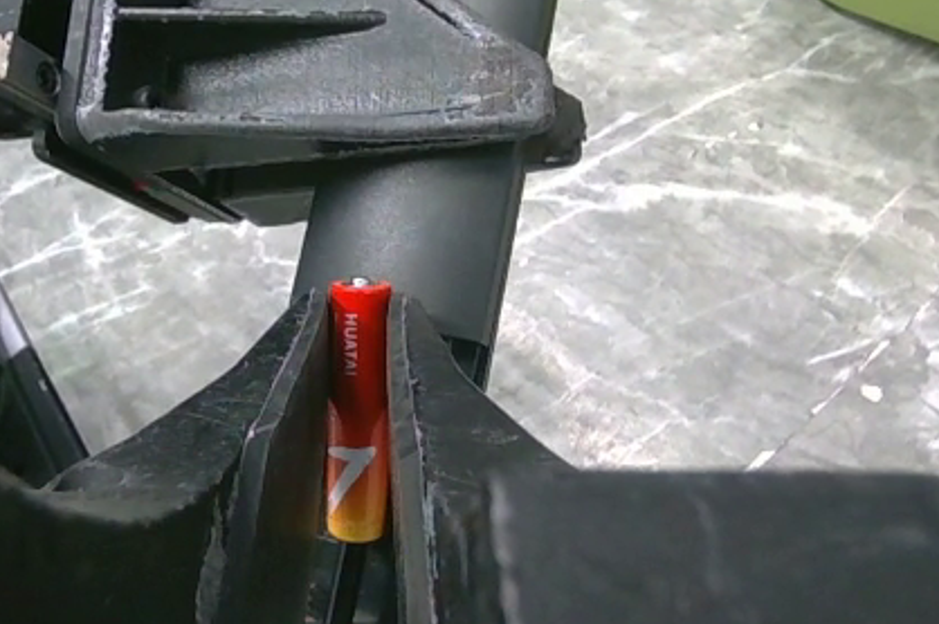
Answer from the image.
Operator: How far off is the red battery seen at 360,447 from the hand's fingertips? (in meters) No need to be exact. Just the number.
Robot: 0.02
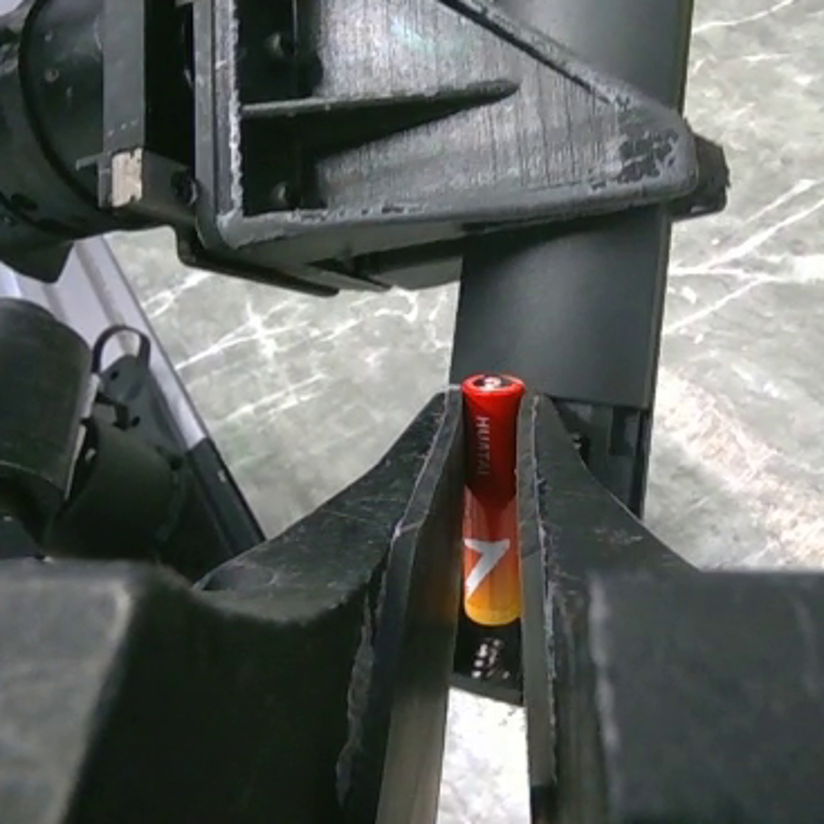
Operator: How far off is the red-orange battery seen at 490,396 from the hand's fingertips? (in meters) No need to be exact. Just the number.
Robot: 0.01
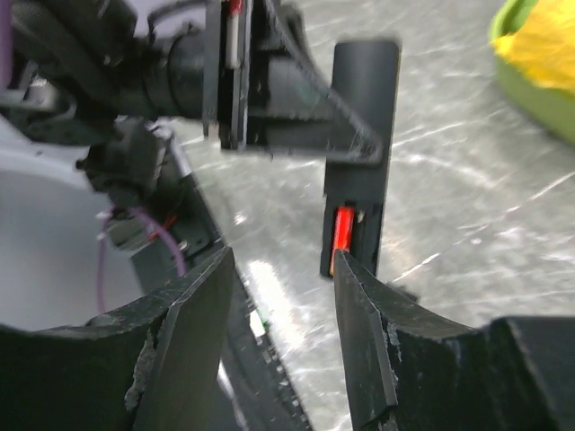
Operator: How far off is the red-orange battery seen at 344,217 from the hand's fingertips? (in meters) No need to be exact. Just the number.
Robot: 0.08
